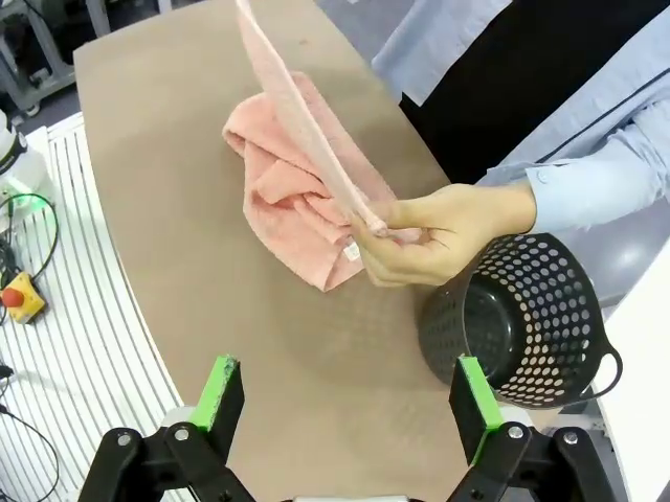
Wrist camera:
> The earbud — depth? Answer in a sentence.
I don't see an earbud.
> Find the basket and give the pixel.
column 523, row 325
> Can you see whether the spot at column 236, row 288 or the spot at column 88, row 268 is farther from the camera? Answer in a sentence.
The spot at column 88, row 268 is further away.
